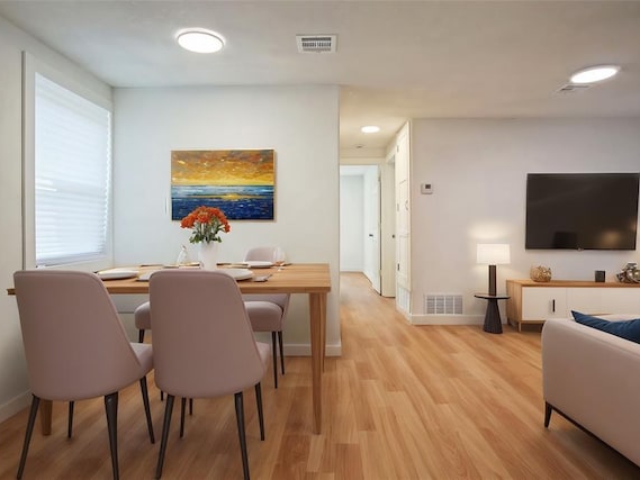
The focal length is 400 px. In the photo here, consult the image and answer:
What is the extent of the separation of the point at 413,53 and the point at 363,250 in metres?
7.01

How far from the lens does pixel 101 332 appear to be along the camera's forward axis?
62.4 inches

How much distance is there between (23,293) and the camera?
1.56 metres

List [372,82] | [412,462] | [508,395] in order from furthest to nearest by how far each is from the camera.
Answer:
1. [372,82]
2. [508,395]
3. [412,462]

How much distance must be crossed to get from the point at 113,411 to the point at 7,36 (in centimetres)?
228

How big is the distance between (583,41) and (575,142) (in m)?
2.23

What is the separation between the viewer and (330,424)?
2163 mm

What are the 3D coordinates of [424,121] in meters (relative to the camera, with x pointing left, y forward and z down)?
(-1.18, 4.55, -1.33)

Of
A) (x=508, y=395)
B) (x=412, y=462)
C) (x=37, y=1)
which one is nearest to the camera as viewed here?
(x=412, y=462)

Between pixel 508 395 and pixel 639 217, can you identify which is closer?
pixel 508 395

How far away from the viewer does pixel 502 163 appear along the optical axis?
4564mm

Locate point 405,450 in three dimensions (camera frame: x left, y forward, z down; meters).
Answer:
(-0.40, 1.91, 1.00)

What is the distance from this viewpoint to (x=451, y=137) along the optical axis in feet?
15.0

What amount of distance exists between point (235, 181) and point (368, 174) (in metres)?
5.40

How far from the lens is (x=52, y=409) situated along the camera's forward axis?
2.18m

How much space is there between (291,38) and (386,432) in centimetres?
240

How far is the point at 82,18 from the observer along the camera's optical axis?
2.33m

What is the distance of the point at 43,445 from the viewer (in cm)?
193

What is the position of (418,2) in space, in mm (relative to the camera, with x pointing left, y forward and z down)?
(-536, 2184, -1287)

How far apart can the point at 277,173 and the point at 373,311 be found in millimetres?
2545

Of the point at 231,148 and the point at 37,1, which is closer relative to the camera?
the point at 37,1

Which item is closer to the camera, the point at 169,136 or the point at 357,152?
the point at 169,136

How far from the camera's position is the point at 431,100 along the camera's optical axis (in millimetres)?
3847
